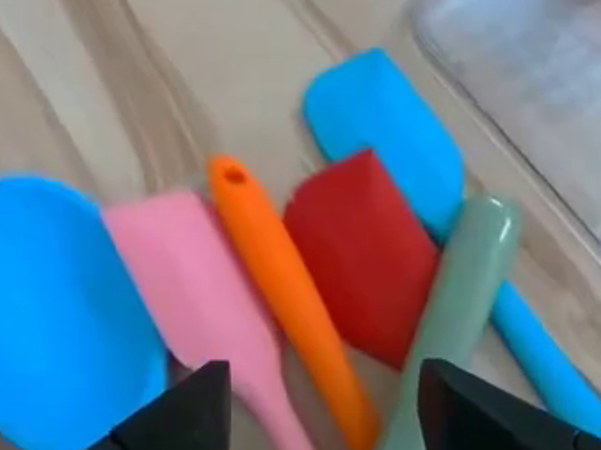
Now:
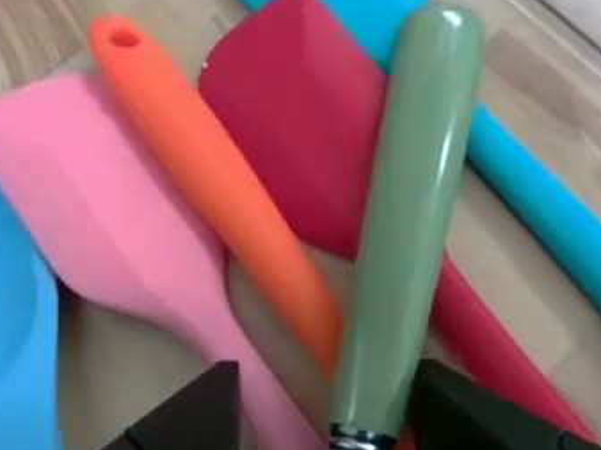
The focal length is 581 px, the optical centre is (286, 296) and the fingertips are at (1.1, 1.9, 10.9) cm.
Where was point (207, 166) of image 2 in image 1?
[286, 281]
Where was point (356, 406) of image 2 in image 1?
out of view
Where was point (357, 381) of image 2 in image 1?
out of view
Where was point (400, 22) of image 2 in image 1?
[458, 205]
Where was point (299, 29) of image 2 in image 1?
[366, 186]
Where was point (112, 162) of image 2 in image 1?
[217, 265]
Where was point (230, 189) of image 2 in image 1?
[297, 298]
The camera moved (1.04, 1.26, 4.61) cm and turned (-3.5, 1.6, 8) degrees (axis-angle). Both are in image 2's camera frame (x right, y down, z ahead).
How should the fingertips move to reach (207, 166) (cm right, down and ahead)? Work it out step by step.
Same point in image 1: (286, 281)
Lens distortion: small
Without the rotation = (286, 281) rotated by (3.5, -1.6, -8) degrees = (265, 247)
Disparity in y = 247 - 166 = 81 px
Pixels from centre = 247 - 296 = -49 px
Depth = (focal length * move down - pixels from centre * move ahead) / disparity = (581 * 1.26 - (-49) * 4.61) / 81 = (732.06 - (-225.89)) / 81 = 957.95 / 81 = 11.8 cm
Right of the camera = (x - centre x) * depth / focal length = (207 - 286) * 11.8 / 581 = -1.6 cm
Down from the camera = (y - centre y) * depth / focal length = (166 - 296) * 11.8 / 581 = -2.6 cm
From the fingertips = (right, down, depth) - fingertips = (-1.6, -2.6, 11.8) - (1.1, 1.9, 10.9) = (-2.7, -4.5, 0.9) cm
If I closed now, would that point be between the fingertips? no
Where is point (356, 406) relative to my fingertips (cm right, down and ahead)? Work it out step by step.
Same point in image 1: out of view, so can't triangulate
Depth ≈ 9.6 cm
Right of the camera = (x - centre x) * depth / focal length = (356 - 286) * 9.6 / 581 = 1.2 cm
Down from the camera = (y - centre y) * depth / focal length = (406 - 296) * 9.6 / 581 = 1.8 cm
From the fingertips = (right, down, depth) - fingertips = (1.2, 1.8, 9.6) - (1.1, 1.9, 10.9) = (0.1, -0.1, -1.3) cm
If I closed now, would that point be between the fingertips? yes
